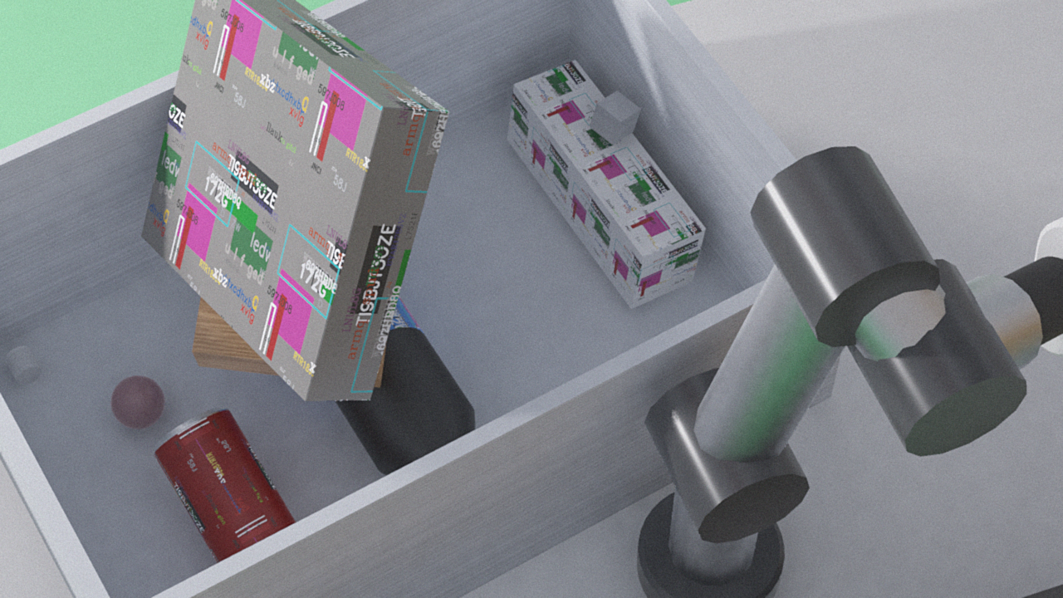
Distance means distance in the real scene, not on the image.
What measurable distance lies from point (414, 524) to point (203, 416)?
0.689ft

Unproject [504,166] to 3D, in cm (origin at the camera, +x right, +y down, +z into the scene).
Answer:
(-2.3, -11.4, 187.8)

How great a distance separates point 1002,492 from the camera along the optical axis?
5.616 ft

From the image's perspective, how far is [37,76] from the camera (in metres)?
3.08

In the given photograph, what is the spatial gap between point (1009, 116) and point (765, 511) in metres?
0.56

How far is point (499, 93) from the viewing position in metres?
1.89

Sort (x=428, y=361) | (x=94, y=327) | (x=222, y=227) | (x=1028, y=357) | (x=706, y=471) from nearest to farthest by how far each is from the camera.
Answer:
1. (x=1028, y=357)
2. (x=706, y=471)
3. (x=222, y=227)
4. (x=428, y=361)
5. (x=94, y=327)

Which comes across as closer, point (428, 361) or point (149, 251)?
point (428, 361)

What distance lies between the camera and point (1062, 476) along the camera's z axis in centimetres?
171.9

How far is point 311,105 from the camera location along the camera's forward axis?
148.3 centimetres

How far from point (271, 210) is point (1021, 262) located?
66.8cm

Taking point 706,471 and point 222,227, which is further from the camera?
point 222,227

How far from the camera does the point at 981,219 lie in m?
1.85

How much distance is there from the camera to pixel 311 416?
1.75m

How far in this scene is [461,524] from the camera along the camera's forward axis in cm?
156.4

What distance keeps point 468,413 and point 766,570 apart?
10.09 inches

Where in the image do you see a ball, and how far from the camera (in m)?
(138, 402), 1.707 m

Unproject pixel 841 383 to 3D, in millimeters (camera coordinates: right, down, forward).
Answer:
(252, 68, 1765)
